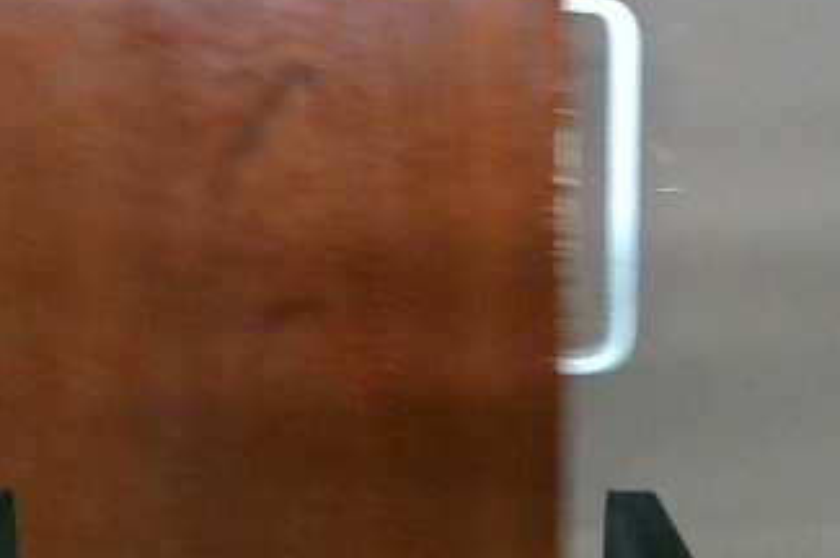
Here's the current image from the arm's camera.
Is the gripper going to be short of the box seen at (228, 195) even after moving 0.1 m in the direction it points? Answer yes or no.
Yes.
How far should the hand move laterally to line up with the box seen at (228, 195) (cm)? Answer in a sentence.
In the left-right direction, the box seen at (228, 195) is displaced from the claw by 4.5 cm to the left.
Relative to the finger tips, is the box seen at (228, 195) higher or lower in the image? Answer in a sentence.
In the image, the box seen at (228, 195) appears higher than the finger tips.
